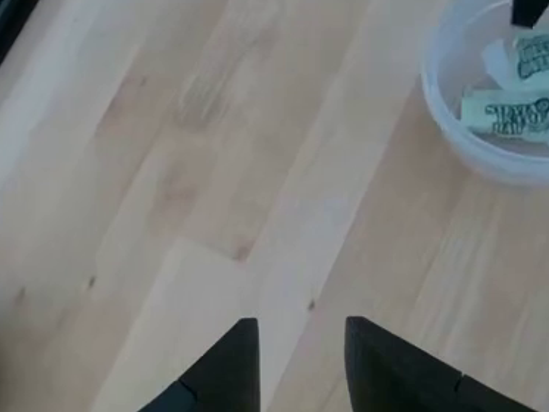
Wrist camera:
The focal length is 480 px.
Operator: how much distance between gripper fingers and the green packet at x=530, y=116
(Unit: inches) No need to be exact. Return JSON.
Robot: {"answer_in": 8}
